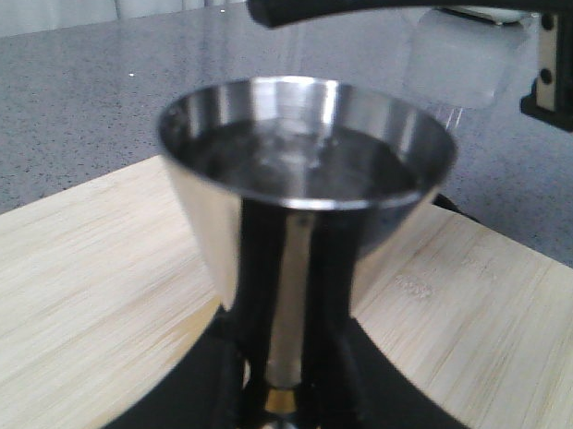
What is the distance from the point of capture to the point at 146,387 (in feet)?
0.60

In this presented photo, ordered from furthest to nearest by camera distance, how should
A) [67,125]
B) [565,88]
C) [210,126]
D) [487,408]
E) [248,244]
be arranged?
[67,125]
[487,408]
[565,88]
[210,126]
[248,244]

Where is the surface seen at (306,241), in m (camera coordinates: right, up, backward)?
(0.003, -0.004, -0.063)

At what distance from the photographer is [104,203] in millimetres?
266

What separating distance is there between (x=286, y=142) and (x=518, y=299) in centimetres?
20.6

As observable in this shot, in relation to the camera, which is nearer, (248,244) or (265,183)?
(248,244)

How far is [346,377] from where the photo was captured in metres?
0.08

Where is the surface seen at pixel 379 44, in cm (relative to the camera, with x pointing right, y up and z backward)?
(13.7, 25.1, -66.7)

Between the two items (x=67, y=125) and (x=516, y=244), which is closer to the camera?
(x=516, y=244)

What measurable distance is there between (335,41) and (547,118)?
0.56m

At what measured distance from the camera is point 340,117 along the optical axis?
3.57 inches

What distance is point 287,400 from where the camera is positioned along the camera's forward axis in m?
0.09

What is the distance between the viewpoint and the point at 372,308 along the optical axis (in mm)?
228

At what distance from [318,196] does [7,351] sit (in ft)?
0.53

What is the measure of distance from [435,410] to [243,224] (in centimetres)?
4.0

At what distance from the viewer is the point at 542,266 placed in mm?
270

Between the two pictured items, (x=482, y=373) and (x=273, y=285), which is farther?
(x=482, y=373)

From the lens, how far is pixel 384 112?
0.294ft

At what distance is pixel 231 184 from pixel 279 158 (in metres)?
0.01

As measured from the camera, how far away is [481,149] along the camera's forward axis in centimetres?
42.6

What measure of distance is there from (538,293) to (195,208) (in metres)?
0.24

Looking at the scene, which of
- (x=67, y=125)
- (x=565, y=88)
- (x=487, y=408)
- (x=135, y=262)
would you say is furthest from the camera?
(x=67, y=125)

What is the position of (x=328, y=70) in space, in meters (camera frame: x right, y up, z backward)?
(0.051, 0.175, -0.549)
